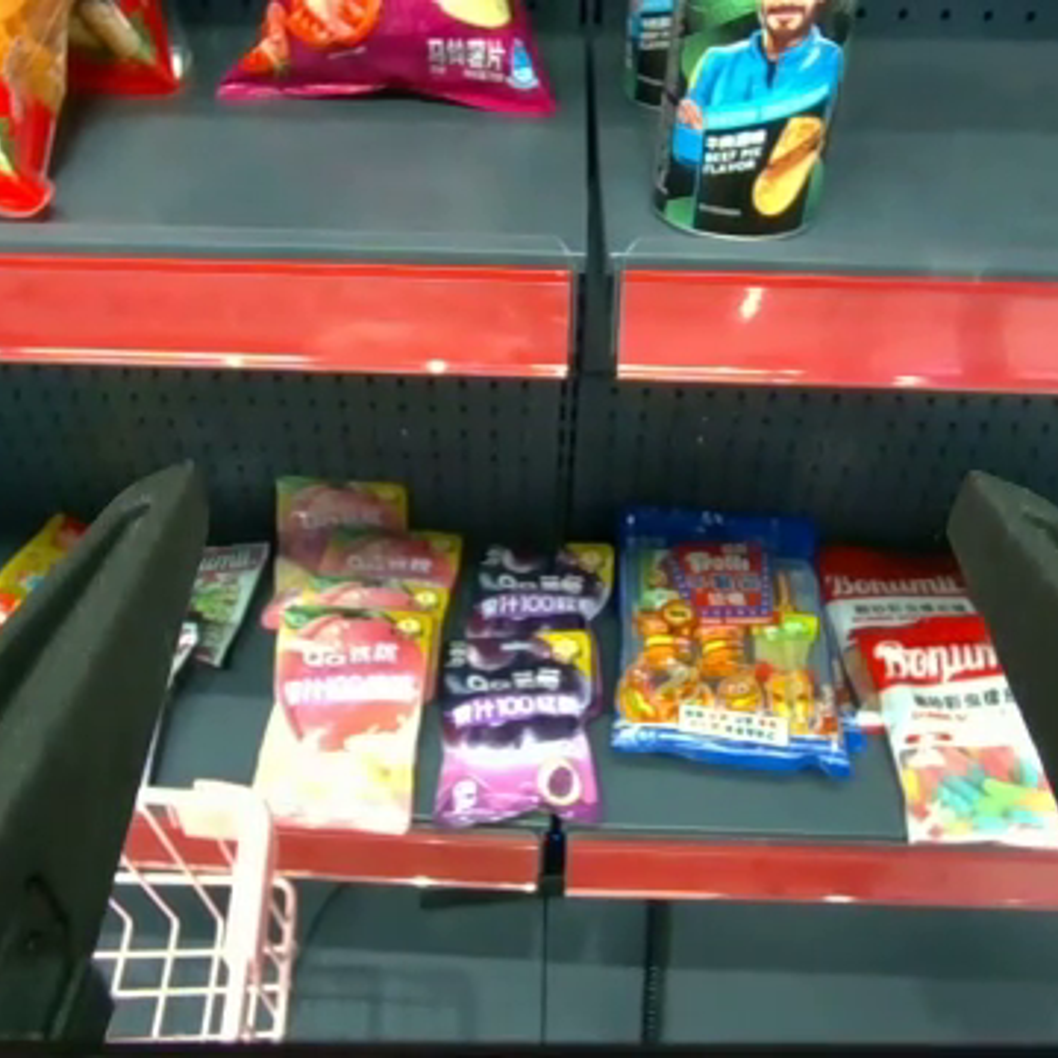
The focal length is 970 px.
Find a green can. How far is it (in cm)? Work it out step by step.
Position in the image: (759, 48)
Edges: (661, 103), (830, 124)
Apparent size = √((830 − 661)² + (124 − 103)²) = 170 px
Physical size ≈ 6.2 cm
Depth = focal length × physical size / apparent size = 970 × 6.2 / 170 = 35.4 cm
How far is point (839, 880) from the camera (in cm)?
64.7
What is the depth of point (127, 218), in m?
0.384
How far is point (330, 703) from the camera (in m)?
0.682
